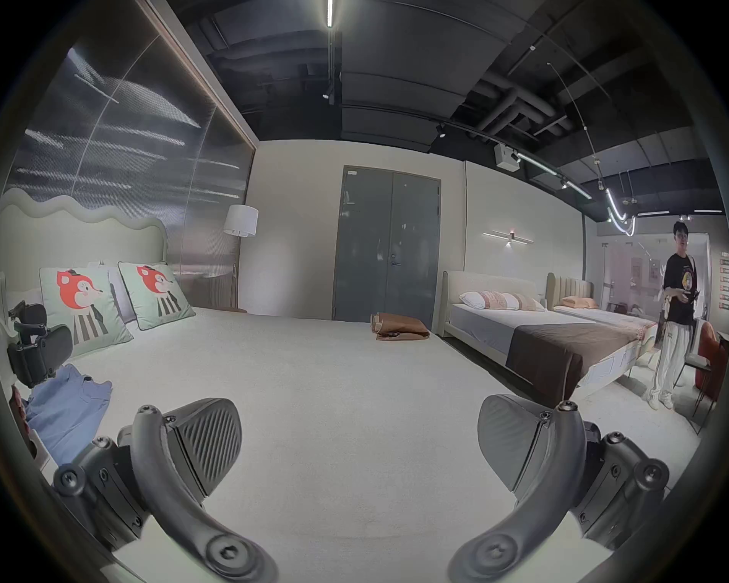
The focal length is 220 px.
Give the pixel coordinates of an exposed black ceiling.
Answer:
(415, 77)

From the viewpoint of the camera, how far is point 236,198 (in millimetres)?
2396

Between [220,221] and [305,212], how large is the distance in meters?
1.13

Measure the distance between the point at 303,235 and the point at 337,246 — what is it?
0.49m

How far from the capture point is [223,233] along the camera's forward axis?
7.277 feet

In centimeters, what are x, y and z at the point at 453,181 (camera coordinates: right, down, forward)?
(137.0, -169.9, 291.2)

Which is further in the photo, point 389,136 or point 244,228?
point 389,136

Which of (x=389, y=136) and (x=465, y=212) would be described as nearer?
(x=389, y=136)

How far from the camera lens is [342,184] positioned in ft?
9.12

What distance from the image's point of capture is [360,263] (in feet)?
9.56

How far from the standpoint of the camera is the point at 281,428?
0.35 meters

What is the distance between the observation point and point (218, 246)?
216.1 centimetres

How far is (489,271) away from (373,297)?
191.4cm

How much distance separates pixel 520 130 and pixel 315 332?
463.7 cm

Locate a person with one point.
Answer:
(677,314)

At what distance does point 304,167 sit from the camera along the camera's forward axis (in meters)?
2.70

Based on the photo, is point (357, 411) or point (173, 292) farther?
point (173, 292)

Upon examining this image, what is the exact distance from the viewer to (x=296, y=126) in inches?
102.84

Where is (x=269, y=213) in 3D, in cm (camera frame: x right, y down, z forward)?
(-131.4, -108.6, 271.4)
